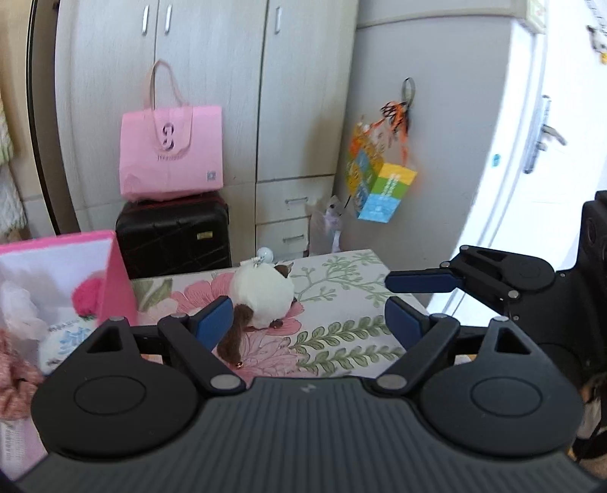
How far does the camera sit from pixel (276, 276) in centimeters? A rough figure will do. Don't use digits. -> Thirty-two centimetres.
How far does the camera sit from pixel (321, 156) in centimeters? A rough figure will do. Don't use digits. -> One hundred ten centimetres.
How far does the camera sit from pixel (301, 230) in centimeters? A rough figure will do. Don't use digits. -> One hundred twenty-six centimetres.
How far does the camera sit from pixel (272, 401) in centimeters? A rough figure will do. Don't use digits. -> Five centimetres.
